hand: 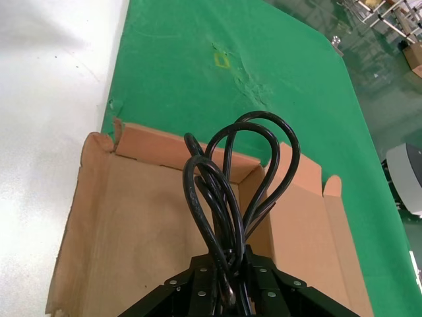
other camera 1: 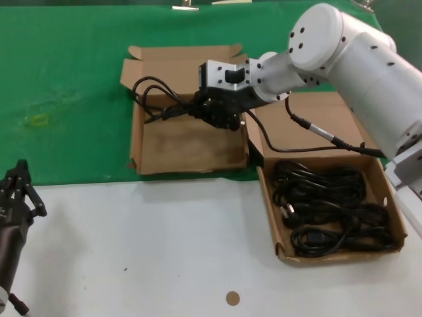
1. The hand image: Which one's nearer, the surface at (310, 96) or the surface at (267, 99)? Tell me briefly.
The closer one is the surface at (267, 99).
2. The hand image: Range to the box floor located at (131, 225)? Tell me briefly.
27 centimeters.
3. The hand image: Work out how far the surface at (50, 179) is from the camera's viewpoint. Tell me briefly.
Approximately 26 centimeters.
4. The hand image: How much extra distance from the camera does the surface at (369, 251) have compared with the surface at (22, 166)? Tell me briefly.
Estimated 19 centimeters.
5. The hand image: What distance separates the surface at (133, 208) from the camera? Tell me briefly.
28 centimeters or so.
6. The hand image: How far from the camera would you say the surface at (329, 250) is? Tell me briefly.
39 centimeters.
